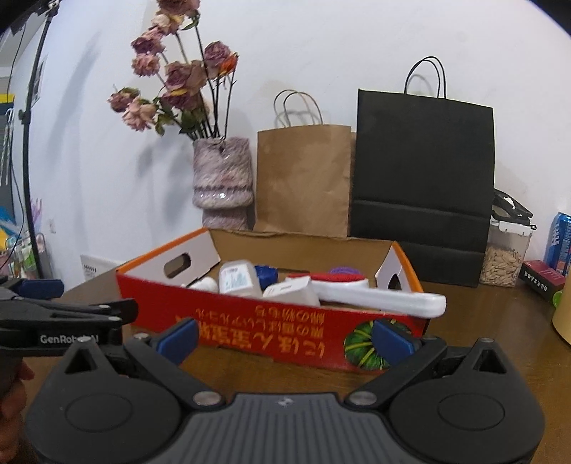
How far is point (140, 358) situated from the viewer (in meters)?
0.07

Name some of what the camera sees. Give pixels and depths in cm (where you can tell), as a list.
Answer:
- can (559, 243)
- purple lid (344, 270)
- dark red box (540, 280)
- small white box (291, 291): 25.5 cm

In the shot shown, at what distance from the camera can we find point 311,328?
0.713 ft

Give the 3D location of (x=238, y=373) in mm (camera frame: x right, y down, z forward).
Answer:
(-44, 107, 226)

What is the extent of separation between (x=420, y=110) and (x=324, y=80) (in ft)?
0.77

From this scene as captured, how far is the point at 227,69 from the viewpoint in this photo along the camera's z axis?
321 mm

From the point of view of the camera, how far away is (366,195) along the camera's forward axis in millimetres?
427

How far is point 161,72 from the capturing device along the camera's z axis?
0.58 meters

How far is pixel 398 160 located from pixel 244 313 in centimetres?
34.9

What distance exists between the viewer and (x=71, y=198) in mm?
922

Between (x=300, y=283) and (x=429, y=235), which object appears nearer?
(x=300, y=283)

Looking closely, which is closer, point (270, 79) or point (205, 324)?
point (205, 324)

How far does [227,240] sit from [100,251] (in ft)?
2.70

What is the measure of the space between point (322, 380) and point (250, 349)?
0.07m

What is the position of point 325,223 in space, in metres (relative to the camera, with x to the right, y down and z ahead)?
(0.073, -0.064, 0.496)

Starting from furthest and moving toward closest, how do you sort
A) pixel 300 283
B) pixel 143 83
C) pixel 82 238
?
pixel 82 238 > pixel 143 83 > pixel 300 283

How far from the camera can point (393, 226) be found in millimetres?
423

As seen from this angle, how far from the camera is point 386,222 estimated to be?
0.43 metres
